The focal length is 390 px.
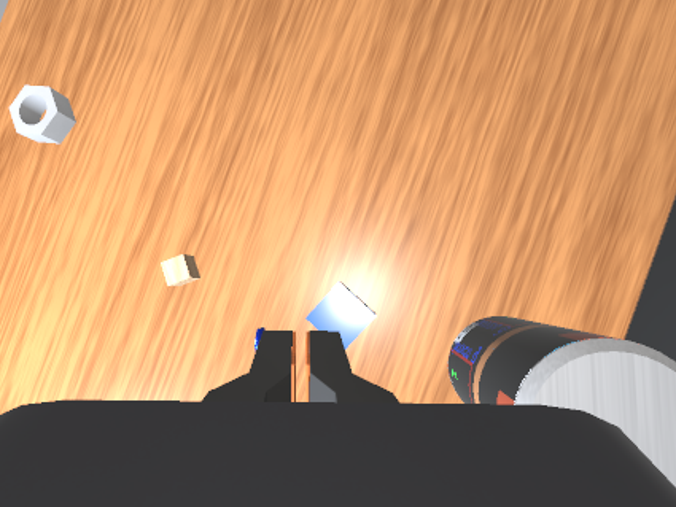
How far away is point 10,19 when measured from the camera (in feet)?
1.032

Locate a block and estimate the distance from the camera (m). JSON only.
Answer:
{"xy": [342, 313], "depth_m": 0.245}

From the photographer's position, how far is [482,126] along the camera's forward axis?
11.10 inches

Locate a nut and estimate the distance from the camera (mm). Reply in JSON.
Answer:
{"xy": [34, 110], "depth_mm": 297}

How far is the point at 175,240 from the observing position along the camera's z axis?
0.946ft

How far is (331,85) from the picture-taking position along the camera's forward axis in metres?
0.291

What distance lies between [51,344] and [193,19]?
0.282 meters

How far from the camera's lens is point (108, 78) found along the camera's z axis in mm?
304

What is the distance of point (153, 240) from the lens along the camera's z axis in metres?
0.289

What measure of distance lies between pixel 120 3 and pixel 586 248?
39.7 centimetres

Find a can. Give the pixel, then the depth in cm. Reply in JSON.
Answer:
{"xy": [594, 387], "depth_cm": 14.8}

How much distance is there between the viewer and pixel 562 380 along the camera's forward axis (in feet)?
0.488

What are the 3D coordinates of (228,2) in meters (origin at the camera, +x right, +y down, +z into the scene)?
(-0.088, -0.197, 0.302)

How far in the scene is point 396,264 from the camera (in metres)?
0.277

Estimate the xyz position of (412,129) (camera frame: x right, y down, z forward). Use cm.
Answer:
(5.1, -8.8, 28.5)
